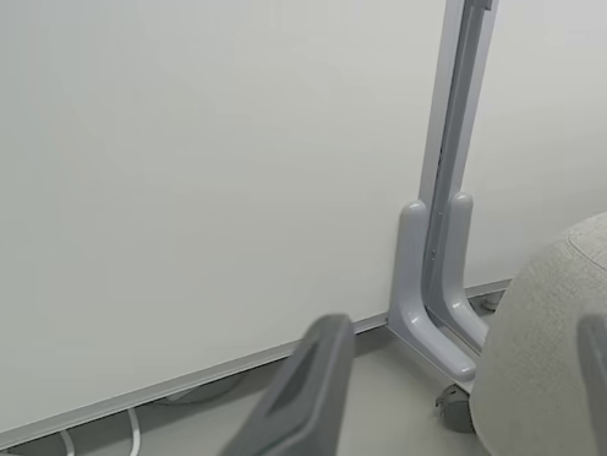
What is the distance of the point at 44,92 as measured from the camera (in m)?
0.527

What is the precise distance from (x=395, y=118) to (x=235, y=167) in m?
0.186

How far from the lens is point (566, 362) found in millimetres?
428

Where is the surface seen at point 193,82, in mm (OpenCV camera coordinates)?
(-87, -122, 572)

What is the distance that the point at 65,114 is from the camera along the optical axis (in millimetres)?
540

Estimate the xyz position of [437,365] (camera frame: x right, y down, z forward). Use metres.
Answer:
(0.166, 0.175, 0.746)

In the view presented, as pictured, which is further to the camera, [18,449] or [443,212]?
[443,212]

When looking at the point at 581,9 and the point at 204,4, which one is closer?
the point at 204,4

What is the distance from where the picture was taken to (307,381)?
0.087 m

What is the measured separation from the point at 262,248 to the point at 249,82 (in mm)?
173

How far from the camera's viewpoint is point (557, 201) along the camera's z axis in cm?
89.2

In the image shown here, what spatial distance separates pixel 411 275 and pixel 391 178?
0.487 ft

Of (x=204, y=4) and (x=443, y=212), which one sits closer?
(x=204, y=4)

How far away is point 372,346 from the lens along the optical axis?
86.9cm

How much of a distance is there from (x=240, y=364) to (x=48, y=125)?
12.74 inches

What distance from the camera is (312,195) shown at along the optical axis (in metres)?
0.678

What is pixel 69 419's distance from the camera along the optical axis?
25.82 inches

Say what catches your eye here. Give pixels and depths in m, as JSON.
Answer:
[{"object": "pale wall panel", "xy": [70, 112], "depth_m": 0.540}]
